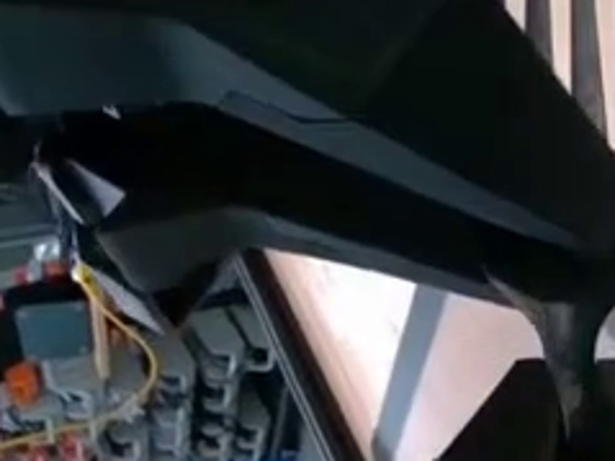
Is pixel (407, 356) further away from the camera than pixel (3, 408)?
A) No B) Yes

A

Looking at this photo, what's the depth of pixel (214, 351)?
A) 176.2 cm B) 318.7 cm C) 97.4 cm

B

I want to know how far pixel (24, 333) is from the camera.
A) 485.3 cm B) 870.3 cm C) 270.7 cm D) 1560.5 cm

C

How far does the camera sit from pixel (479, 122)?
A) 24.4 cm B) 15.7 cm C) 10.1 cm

C

